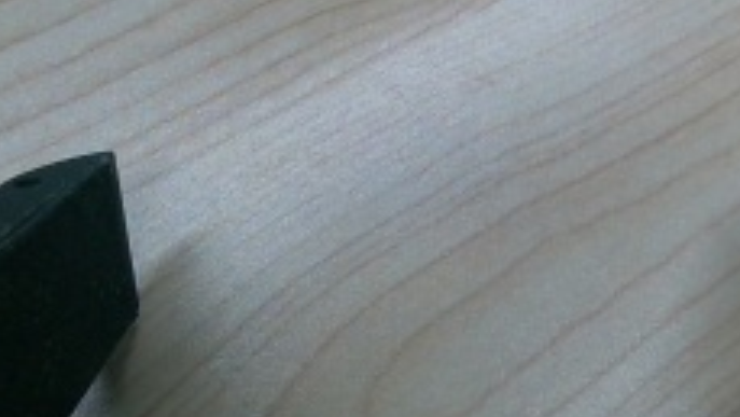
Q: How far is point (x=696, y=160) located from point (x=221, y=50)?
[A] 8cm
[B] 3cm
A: A
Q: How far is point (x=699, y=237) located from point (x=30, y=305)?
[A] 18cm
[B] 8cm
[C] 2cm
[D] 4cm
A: B
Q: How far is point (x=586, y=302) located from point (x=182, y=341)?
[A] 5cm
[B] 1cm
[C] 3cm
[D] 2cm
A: A
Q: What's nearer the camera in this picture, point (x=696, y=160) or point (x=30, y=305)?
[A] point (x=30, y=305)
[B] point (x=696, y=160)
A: A
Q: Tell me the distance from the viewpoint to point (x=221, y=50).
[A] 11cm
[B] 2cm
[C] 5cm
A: A
